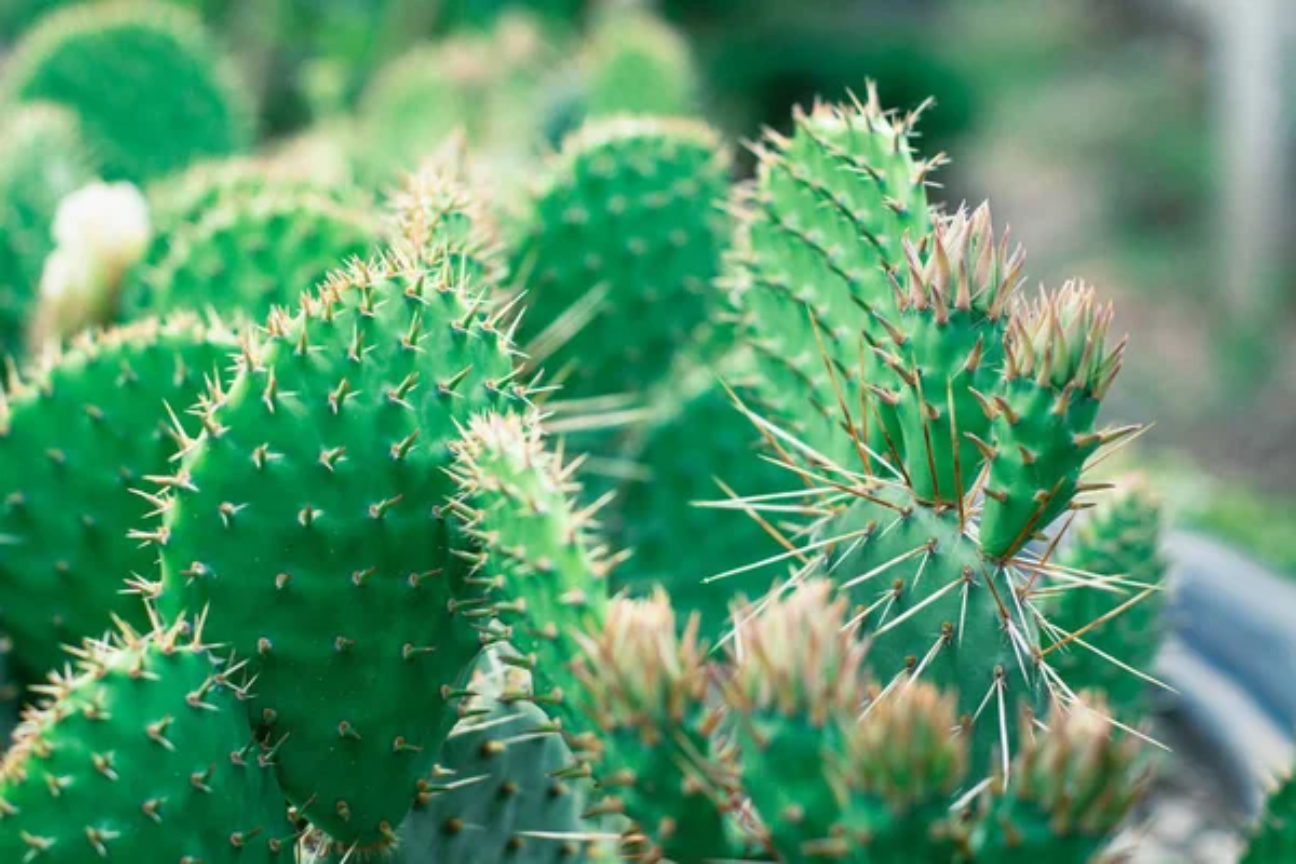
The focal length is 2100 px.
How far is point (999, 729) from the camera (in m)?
0.457
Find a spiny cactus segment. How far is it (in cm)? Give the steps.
Pixel: (344, 534)
Edges: (327, 832), (357, 266)
Span in pixels = √((357 - 327)² + (832 - 266)²) = 567 px
True span ≈ 12.5 cm
Distance from the camera = focal length · true span / span in pixels = 2100 · 12.5 / 567 = 46.3 cm
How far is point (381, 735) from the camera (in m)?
0.473
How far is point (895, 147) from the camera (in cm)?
51.4
